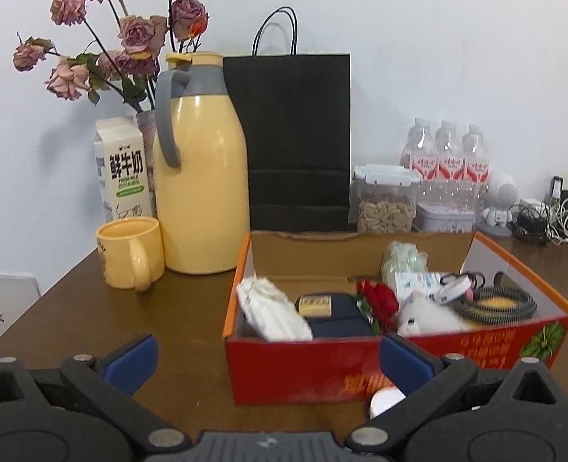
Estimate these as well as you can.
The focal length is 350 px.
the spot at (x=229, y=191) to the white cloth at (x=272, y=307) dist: 9 inches
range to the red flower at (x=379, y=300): 13 inches
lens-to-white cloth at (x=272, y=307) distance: 11 inches
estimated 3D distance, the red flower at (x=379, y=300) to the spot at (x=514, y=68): 27 inches
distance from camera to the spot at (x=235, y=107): 23 inches
